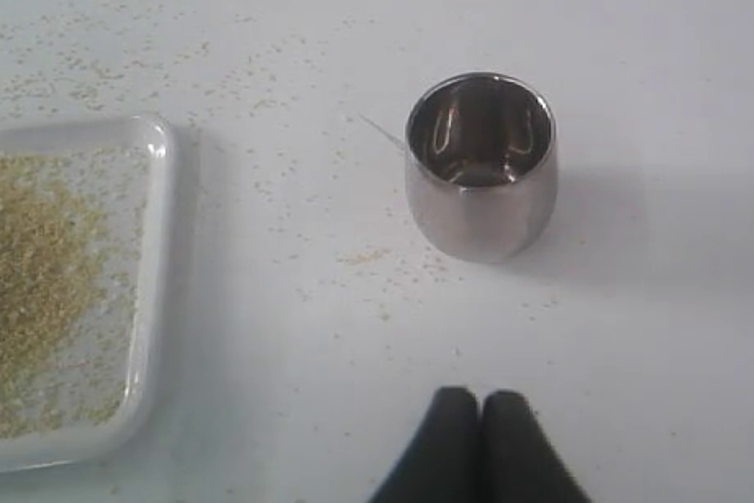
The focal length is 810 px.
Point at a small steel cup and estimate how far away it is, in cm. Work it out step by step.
Position in the image: (479, 131)
Opposite edges: (481, 72), (481, 261)
Apparent size = 261 − 72 = 189 px
Physical size ≈ 9.1 cm
Distance from the camera = focal length × physical size ÷ apparent size = 810 × 9.1 ÷ 189 = 39.0 cm
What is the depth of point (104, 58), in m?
0.501
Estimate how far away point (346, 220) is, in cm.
43.3
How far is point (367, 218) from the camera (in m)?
0.433
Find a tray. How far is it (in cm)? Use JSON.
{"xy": [82, 405], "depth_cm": 38.3}
